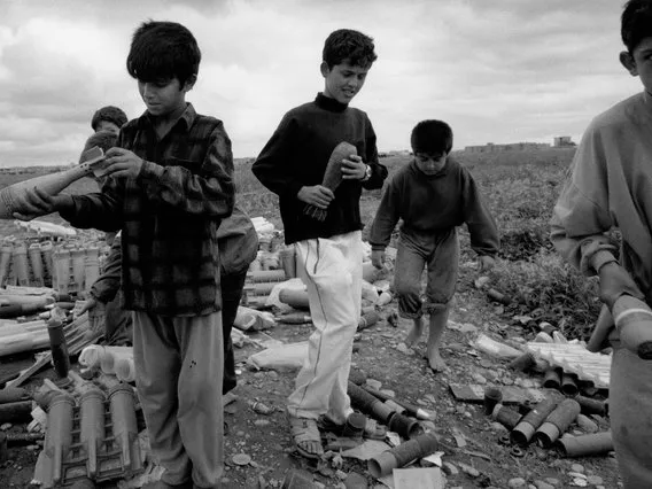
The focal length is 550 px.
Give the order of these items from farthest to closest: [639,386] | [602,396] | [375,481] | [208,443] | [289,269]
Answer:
1. [289,269]
2. [602,396]
3. [375,481]
4. [208,443]
5. [639,386]

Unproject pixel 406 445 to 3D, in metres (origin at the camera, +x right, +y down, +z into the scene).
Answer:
(0.47, 1.16, 3.18)

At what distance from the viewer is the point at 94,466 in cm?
271

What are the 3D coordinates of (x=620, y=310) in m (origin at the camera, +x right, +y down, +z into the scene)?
(0.86, 0.19, 1.62)

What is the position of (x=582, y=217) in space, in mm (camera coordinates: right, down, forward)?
(853, -90, 1848)

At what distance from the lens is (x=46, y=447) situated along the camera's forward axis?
2.86 m

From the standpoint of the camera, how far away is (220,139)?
7.70 ft

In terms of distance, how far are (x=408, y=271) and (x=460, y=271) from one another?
367 centimetres

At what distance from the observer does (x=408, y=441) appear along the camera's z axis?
128 inches

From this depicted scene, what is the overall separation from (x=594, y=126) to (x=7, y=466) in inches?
131

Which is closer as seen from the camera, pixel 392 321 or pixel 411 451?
pixel 411 451

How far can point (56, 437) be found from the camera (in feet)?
9.40

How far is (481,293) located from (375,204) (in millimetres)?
8555

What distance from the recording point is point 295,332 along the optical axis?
538 cm

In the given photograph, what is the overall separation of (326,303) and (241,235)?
24.4 inches

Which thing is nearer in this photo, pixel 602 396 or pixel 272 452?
pixel 272 452

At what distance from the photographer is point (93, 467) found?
8.85 ft

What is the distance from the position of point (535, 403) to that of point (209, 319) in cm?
294

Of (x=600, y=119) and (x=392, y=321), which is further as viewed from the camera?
(x=392, y=321)

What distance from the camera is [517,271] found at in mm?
7036

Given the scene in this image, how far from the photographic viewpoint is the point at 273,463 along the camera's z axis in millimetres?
3056

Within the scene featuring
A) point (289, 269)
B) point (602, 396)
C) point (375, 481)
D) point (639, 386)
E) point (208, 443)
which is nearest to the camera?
point (639, 386)

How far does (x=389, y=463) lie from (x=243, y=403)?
43.2 inches
